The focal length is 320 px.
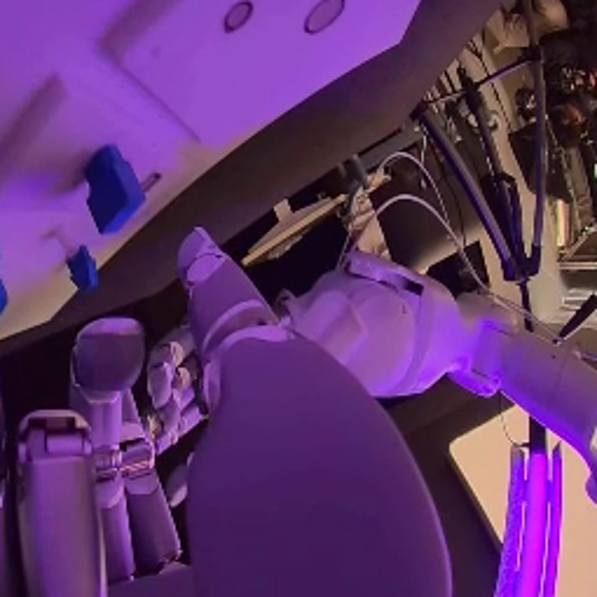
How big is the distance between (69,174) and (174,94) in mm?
53

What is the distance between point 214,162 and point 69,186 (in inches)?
5.26

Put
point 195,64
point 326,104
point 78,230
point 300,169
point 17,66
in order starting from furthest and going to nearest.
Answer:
point 300,169
point 326,104
point 78,230
point 195,64
point 17,66

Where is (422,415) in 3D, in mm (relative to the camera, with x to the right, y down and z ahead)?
(1081, 721, 2570)

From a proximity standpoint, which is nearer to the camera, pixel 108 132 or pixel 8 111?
pixel 8 111

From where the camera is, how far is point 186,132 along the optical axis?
161 mm

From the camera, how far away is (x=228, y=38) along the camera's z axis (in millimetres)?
112

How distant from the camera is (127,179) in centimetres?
11.8

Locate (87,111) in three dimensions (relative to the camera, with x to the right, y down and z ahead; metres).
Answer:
(-0.069, -0.059, 0.091)

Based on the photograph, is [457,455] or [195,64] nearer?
[195,64]

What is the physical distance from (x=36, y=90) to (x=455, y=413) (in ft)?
9.510

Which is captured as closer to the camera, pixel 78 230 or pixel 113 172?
pixel 113 172

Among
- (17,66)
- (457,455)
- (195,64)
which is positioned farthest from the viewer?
(457,455)

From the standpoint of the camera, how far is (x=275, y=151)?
316 millimetres

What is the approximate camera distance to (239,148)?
0.249 m

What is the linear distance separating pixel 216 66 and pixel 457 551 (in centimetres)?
206.4

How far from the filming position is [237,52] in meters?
0.125

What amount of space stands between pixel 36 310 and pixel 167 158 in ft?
0.600

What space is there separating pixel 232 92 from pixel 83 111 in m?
0.082

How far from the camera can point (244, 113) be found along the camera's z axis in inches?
7.36

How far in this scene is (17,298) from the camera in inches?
6.69

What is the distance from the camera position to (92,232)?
0.186 metres

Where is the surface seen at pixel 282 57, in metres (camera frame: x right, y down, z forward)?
(-0.001, -0.099, 0.153)
